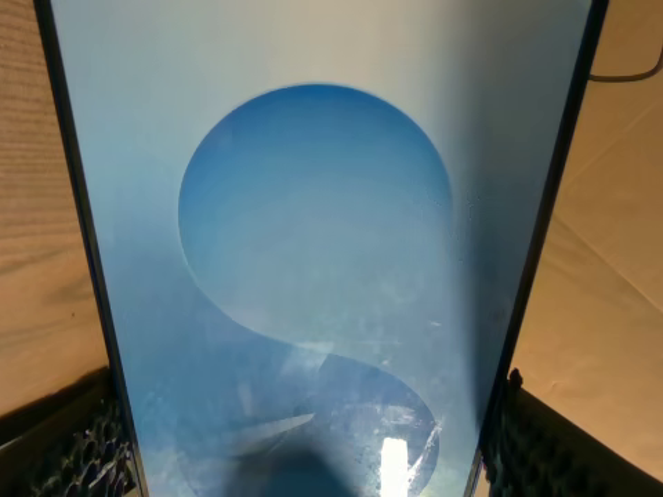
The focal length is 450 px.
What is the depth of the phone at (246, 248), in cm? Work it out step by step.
Real size ≈ 7.5 cm
Edge pixels: (87, 248), (540, 248)
Size in the image = 540 - 87 = 453 px
Depth = focal length · real size / size in the image = 450 · 7.5 / 453 = 7.5 cm
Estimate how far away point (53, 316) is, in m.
0.288
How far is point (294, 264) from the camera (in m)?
0.076
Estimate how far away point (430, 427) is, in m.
0.090
